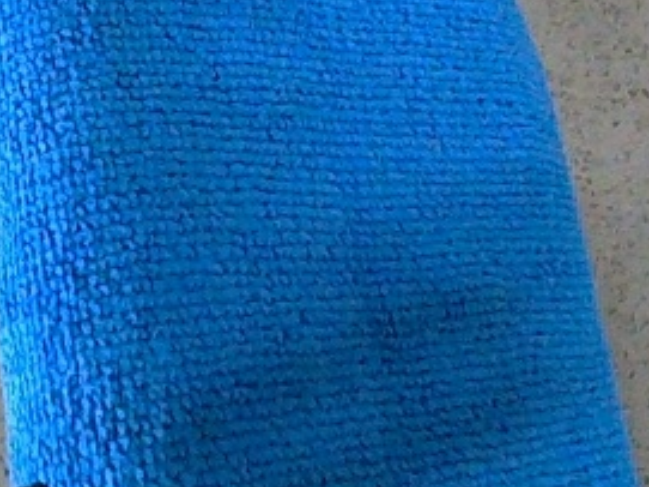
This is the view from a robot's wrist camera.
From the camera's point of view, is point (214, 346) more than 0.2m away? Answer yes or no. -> no
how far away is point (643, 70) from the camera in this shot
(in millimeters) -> 308mm or so.
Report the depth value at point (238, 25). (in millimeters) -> Roughly 153mm from the viewpoint.
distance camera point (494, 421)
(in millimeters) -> Around 147mm.
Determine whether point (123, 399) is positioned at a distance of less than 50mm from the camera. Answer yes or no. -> no
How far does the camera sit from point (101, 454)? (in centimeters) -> About 12.2cm.
